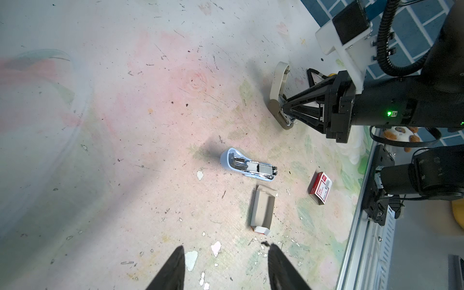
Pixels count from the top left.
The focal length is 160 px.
Along where the gripper points, the separation between its tips and the red-and-white box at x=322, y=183 is 0.19 m.
The lateral offset of the red-and-white box from the gripper fingertips is 0.19 m to the right.
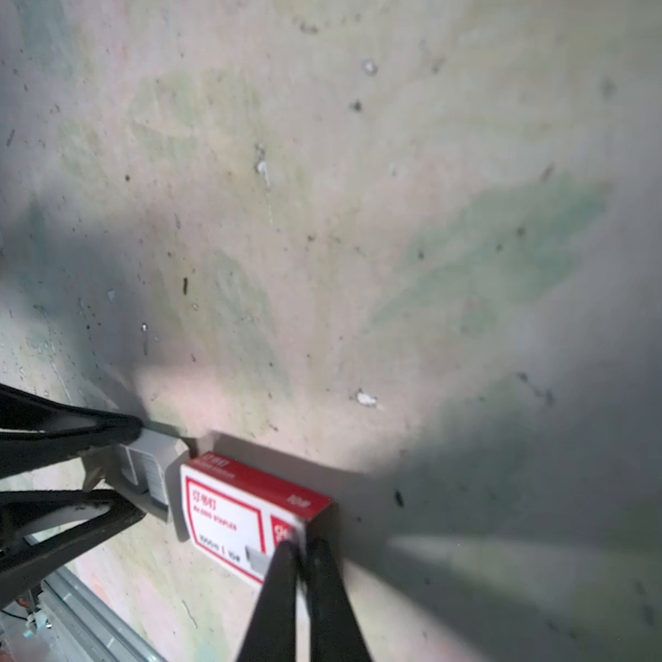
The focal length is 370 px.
Along where the gripper points, the separation between its tips and the red-and-white box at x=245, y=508 is 0.01 m.
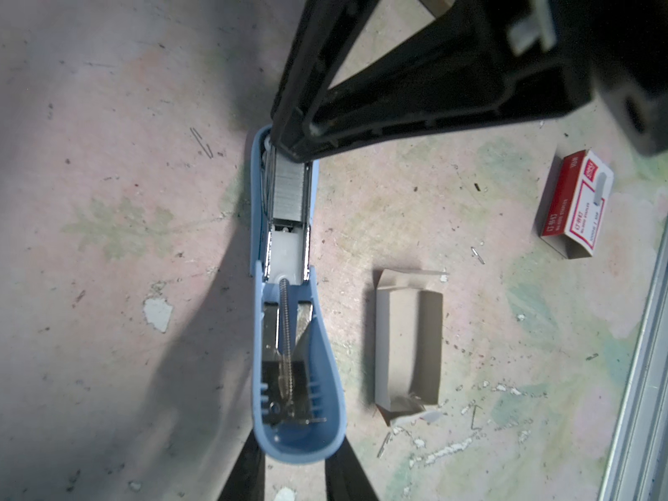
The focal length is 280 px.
Along where the gripper points, the separation between its tips and the red-and-white printed box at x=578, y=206 is 0.10 m.
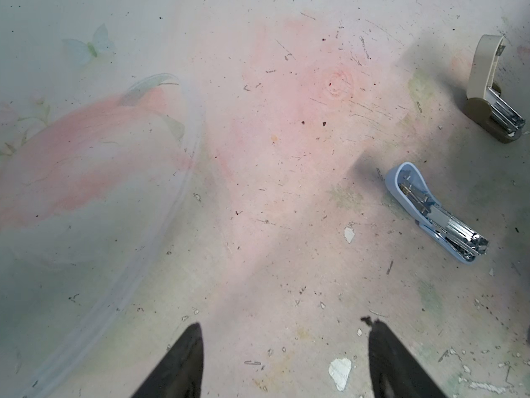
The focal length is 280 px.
Along where the gripper points, the separation between its tips and the stapler at x=485, y=108 is 0.21 m.
